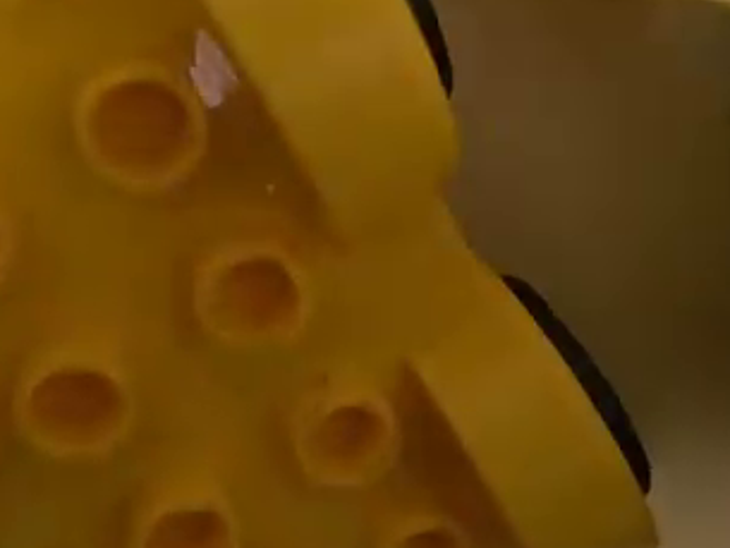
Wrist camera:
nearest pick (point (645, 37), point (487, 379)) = point (487, 379)
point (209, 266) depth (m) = 0.06
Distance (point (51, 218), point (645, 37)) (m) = 0.08
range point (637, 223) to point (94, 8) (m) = 0.08
